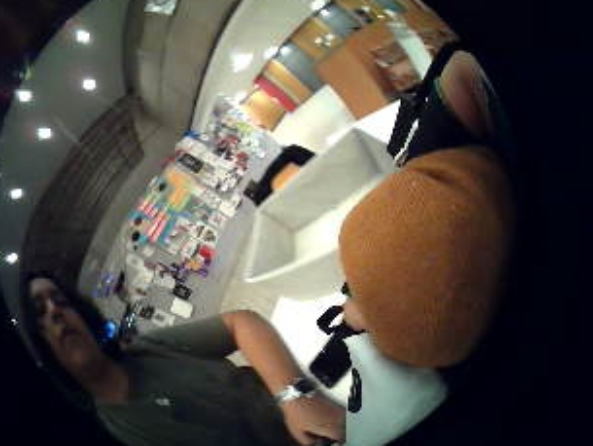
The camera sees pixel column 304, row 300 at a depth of thirty-three centimetres.
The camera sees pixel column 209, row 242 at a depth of one hundred ninety-five centimetres.
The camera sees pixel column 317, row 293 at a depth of twenty-nine centimetres.
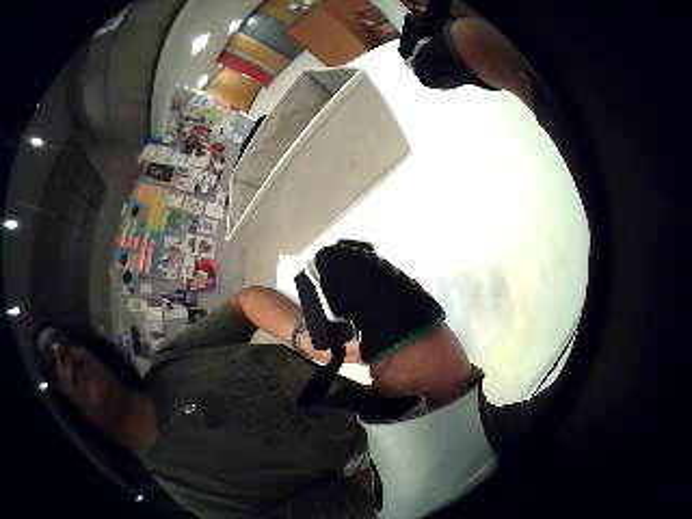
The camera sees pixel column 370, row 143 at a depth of nineteen centimetres.
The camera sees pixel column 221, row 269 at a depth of two hundred eleven centimetres.
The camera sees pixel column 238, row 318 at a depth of thirty-six centimetres.
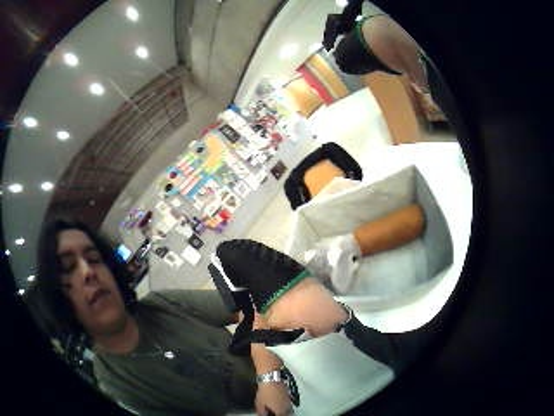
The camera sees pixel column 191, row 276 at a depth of two hundred centimetres.
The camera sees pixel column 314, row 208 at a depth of thirty-three centimetres.
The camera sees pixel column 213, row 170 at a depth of two hundred sixteen centimetres.
